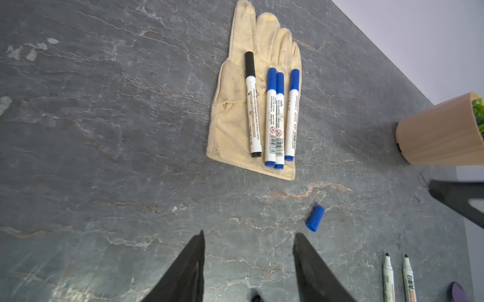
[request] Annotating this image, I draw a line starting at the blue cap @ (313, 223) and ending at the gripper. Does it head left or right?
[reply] left
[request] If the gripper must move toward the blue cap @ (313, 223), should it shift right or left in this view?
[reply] right
